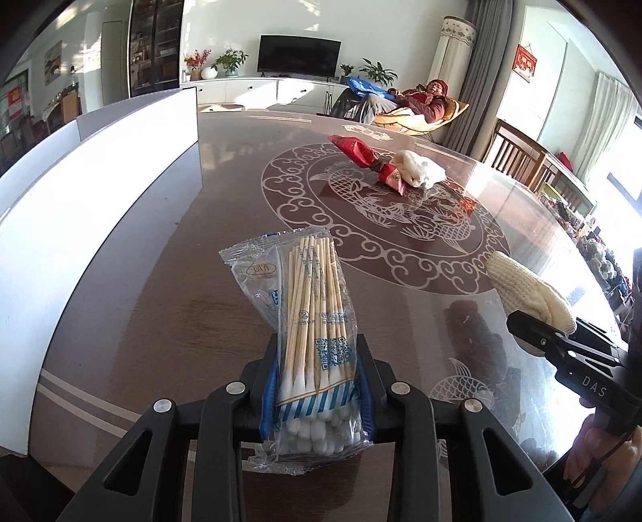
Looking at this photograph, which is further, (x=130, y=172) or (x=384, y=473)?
(x=130, y=172)

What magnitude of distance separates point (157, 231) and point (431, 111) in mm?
2017

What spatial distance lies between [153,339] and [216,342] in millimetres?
45

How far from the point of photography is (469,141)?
1.888 meters

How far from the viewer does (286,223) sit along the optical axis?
8.83 inches

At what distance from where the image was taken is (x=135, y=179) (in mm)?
209

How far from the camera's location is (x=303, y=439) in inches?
3.25

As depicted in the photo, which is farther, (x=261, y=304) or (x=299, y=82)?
(x=299, y=82)

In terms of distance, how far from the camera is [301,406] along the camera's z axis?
0.086 metres

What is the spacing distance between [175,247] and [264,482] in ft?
0.612

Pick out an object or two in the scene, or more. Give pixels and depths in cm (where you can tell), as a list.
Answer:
- long white container (100, 160)
- red foil packet (361, 154): 28.7 cm
- mitten (526, 289): 13.9 cm
- person (405, 105): 140.3 cm

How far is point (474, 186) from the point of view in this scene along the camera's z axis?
40.2 cm

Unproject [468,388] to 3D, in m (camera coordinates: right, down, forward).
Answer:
(0.113, 0.081, 0.143)

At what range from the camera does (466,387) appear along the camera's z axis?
14.4 cm

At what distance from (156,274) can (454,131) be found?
291.0cm

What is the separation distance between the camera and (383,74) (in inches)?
77.33

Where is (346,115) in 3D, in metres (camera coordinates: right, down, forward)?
(0.245, -1.253, 1.598)
